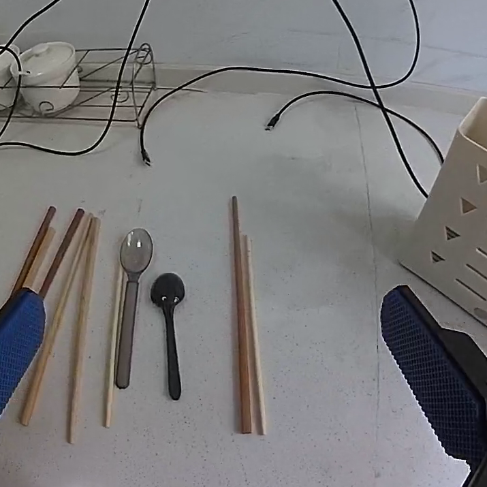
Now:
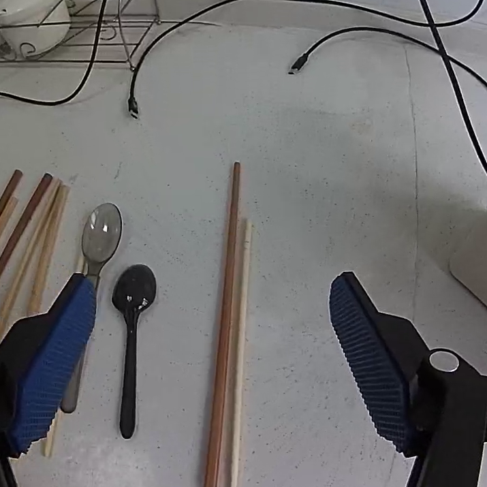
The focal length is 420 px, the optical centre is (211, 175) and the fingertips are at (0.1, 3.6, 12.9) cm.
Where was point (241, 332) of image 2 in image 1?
[253, 314]
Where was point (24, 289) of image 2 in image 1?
[73, 297]
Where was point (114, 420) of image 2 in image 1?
[163, 388]
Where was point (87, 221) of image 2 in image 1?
[123, 241]
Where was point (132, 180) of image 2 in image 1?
[152, 212]
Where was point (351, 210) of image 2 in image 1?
[321, 225]
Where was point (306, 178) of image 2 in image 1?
[285, 205]
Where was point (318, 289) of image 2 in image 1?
[302, 279]
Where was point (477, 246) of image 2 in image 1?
[414, 236]
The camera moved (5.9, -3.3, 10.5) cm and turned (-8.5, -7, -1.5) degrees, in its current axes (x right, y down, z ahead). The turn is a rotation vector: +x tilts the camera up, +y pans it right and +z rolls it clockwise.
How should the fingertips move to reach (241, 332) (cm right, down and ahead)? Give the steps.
In image 1: (253, 314)
Lens distortion: small
Corrected for the turn = (253, 314) rotated by (8.5, 7, 1.5) degrees = (300, 251)
Shift in y = 251 - 332 = -81 px
Pixels from centre = 251 - 175 = 76 px
Depth = (focal length * move down - pixels from centre * move ahead) / shift = (420 * (-3.3) - 76 * 10.5) / (-81) = (-1386 - 798) / (-81) = -2184 / (-81) = 27.0 cm
Right of the camera ≈ 2.0 cm
Down from the camera ≈ 10.6 cm
Offset = (right, down, depth) - fingertips = (2.0, 10.6, 27.0) - (0.1, 3.6, 12.9) = (1.9, 7.0, 14.1) cm
Between the fingers? no
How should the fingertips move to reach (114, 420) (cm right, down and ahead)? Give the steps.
In image 1: (163, 388)
Lens distortion: too large to triangulate
Depth by eye ≈ 23.7 cm
Right of the camera ≈ -6.4 cm
Down from the camera ≈ 16.1 cm
Offset = (right, down, depth) - fingertips = (-6.4, 16.1, 23.7) - (0.1, 3.6, 12.9) = (-6.5, 12.5, 10.8) cm
Between the fingers? no
